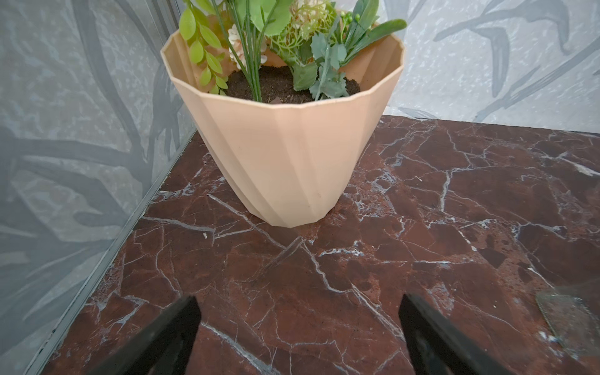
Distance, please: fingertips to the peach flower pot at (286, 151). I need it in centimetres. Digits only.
9.1
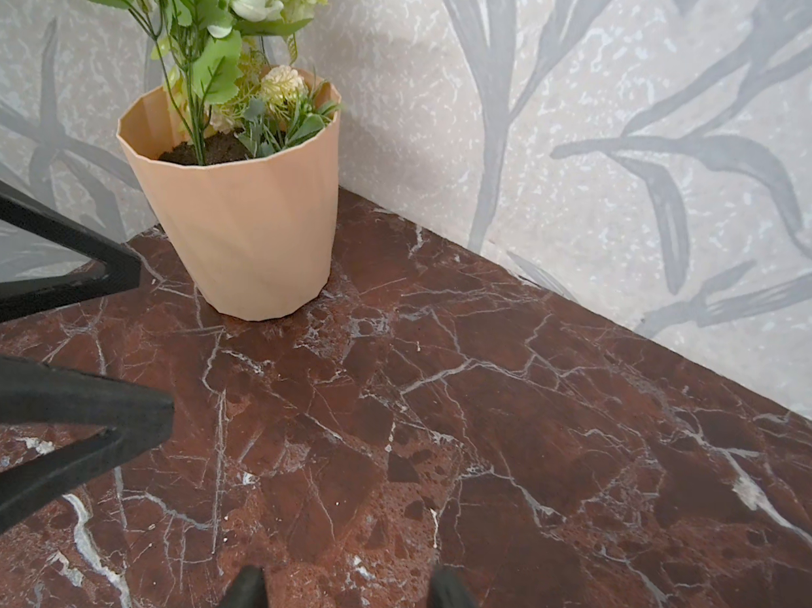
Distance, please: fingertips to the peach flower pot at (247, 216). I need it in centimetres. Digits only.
31.2
